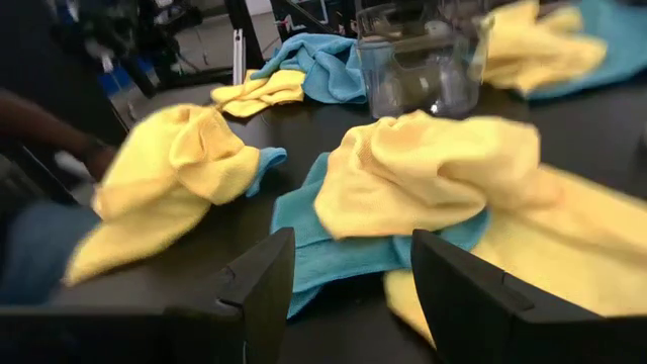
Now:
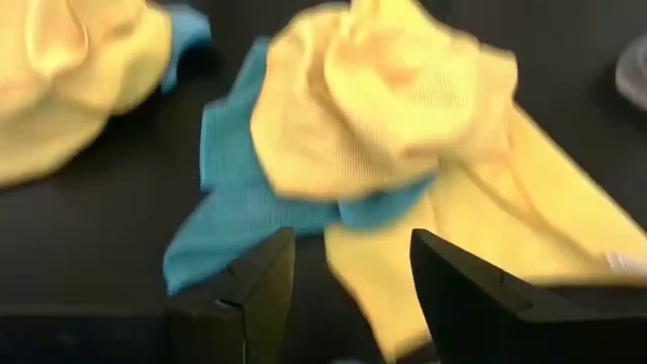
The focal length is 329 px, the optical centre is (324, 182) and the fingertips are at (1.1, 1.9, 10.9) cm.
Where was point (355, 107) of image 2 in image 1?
[397, 158]
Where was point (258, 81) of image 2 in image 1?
[321, 178]
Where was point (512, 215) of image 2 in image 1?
[585, 250]
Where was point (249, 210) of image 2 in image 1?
[313, 263]
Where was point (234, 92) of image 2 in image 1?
[301, 188]
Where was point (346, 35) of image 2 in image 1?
[385, 126]
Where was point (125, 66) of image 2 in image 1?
[225, 172]
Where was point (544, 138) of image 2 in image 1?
[594, 188]
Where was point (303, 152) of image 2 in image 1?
[358, 206]
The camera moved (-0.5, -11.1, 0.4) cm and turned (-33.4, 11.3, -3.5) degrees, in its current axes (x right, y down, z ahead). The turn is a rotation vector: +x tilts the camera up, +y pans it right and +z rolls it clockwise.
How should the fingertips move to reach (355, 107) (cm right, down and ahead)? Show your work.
Same point in image 1: (397, 158)
Lens distortion: small
With the camera's turn undone = (397, 158) rotated by (33.4, -11.3, 3.5) degrees = (347, -63)
Parallax in y = -63 − 107 = -170 px
Pixels from centre = -63 − 182 = -245 px
Depth = (focal length × move down − pixels from centre × move ahead) / parallax = (329 × (-11.1) − (-245) × 0.4) / (-170) = (-3651.9 − (-98)) / (-170) = -3553.9 / (-170) = 20.9 cm
Right of the camera = (x − centre x) × depth / focal length = (355 − 324) × 20.9 / 329 = 2.0 cm
Down from the camera = (y − centre y) × depth / focal length = (107 − 182) × 20.9 / 329 = -4.8 cm
From the fingertips = (right, down, depth) − fingertips = (2.0, -4.8, 20.9) − (1.1, 1.9, 10.9) = (0.9, -6.7, 10.0) cm
Between the fingers? no
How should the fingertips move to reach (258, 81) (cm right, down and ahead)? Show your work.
Same point in image 1: (321, 178)
Lens distortion: small
With the camera's turn undone = (321, 178) rotated by (33.4, -11.3, 3.5) degrees = (253, -47)
Parallax in y = -47 − 81 = -128 px
Pixels from centre = -47 − 182 = -229 px
Depth = (focal length × move down − pixels from centre × move ahead) / parallax = (329 × (-11.1) − (-229) × 0.4) / (-128) = (-3651.9 − (-91.6)) / (-128) = -3560.3 / (-128) = 27.8 cm
Right of the camera = (x − centre x) × depth / focal length = (258 − 324) × 27.8 / 329 = -5.6 cm
Down from the camera = (y − centre y) × depth / focal length = (81 − 182) × 27.8 / 329 = -8.5 cm
From the fingertips = (right, down, depth) − fingertips = (-5.6, -8.5, 27.8) − (1.1, 1.9, 10.9) = (-6.7, -10.4, 16.9) cm
Between the fingers? no
